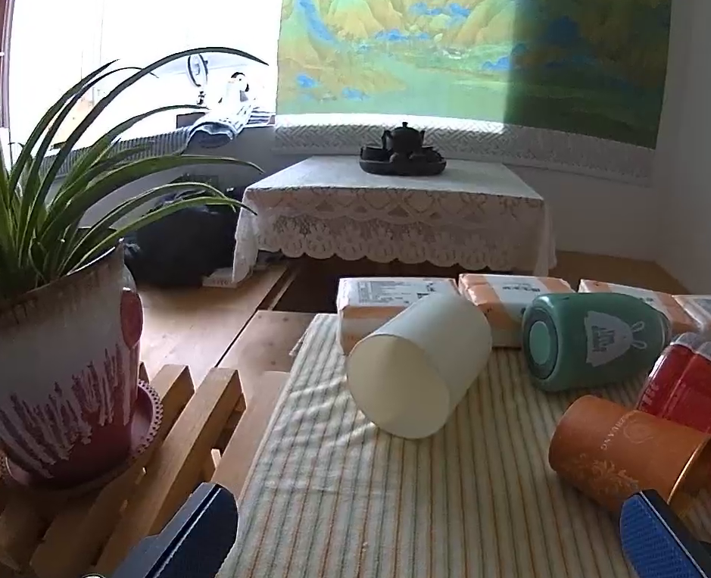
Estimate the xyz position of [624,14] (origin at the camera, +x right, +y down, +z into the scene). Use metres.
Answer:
(0.931, -1.079, 1.316)

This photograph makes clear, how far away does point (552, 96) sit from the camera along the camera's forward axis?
4.930 feet

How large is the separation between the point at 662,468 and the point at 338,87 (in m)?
1.677

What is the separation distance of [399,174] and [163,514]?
3.548ft

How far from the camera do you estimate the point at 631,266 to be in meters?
1.576

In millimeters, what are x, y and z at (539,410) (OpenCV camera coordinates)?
(135, 89, 318)

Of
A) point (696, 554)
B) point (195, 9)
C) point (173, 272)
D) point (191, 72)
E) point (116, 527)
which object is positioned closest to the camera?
point (696, 554)

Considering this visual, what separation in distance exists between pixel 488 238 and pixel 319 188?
40.3 cm

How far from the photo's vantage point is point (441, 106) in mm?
1590

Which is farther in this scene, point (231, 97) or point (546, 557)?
point (231, 97)

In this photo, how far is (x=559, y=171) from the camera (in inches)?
63.08

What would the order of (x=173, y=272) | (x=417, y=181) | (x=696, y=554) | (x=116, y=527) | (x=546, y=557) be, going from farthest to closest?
(x=173, y=272), (x=417, y=181), (x=116, y=527), (x=546, y=557), (x=696, y=554)

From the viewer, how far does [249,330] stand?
1100 mm

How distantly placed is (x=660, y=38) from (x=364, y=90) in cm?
115.4

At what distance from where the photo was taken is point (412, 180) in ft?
3.791

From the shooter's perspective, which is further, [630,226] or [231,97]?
[231,97]

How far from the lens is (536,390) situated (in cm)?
34.4

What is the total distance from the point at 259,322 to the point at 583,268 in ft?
3.640

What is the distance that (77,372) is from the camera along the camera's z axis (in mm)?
236

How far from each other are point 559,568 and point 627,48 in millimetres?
1818

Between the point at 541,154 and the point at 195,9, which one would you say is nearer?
the point at 541,154

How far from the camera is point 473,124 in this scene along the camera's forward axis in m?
1.598

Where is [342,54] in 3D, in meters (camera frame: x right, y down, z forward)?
(-0.075, -0.862, 1.566)
